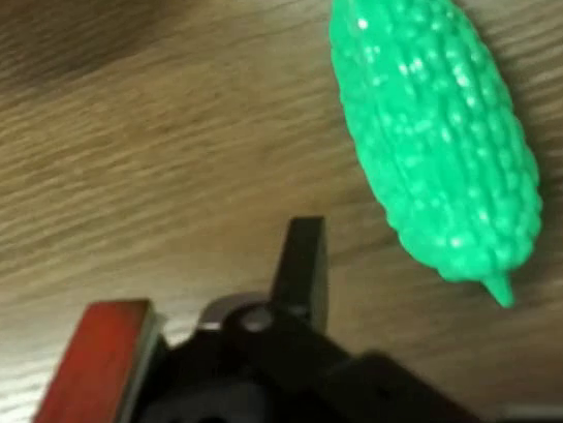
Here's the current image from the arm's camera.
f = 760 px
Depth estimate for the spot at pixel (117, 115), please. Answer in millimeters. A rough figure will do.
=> 260 mm
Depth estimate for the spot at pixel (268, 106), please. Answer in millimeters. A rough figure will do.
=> 237 mm
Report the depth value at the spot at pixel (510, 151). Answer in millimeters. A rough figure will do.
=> 189 mm
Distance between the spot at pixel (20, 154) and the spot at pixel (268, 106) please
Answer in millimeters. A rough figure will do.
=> 96 mm
